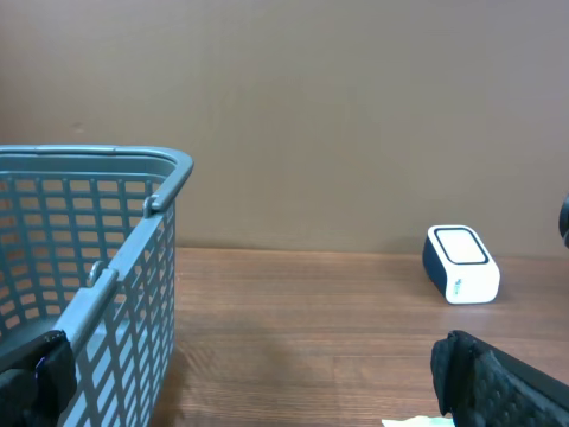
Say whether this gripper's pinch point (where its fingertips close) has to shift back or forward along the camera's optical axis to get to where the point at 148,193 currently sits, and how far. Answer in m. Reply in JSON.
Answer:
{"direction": "forward", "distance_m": 0.353}

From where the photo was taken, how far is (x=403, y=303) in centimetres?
64.7

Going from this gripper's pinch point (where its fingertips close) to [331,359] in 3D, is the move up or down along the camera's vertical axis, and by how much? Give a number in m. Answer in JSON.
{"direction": "down", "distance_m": 0.166}

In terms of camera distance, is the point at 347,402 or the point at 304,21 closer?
the point at 347,402

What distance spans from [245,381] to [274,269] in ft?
0.84

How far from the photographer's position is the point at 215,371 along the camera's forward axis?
1.647 ft

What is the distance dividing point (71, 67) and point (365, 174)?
554 millimetres

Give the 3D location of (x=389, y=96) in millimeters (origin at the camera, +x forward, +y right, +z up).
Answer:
(660, 175, 197)

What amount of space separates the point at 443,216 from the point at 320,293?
0.29m

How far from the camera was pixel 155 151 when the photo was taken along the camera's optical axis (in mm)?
437

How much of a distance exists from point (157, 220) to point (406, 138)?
0.52 m

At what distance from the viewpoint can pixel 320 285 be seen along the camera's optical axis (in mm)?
683

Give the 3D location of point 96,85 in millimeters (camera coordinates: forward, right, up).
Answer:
(654, -331, 224)

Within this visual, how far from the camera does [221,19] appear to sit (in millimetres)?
610

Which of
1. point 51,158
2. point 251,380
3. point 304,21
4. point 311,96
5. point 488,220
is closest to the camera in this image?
point 51,158

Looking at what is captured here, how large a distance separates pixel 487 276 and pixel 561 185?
0.25 meters

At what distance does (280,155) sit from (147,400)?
460 millimetres

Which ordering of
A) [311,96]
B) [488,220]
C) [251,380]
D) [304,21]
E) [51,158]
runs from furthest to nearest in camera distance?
[488,220] → [311,96] → [304,21] → [251,380] → [51,158]

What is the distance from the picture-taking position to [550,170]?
2.340 feet

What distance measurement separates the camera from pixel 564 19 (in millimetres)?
609

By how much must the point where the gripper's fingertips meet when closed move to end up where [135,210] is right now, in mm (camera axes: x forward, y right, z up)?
(365, -176, 38)

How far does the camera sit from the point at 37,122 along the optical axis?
0.68 m

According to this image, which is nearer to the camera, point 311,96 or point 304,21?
point 304,21

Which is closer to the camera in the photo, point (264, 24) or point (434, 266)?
point (264, 24)

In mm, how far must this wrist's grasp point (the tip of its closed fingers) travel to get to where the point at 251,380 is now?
439

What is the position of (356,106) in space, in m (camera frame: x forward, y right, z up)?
(0.667, 0.121, 0.183)

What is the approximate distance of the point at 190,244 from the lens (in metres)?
0.79
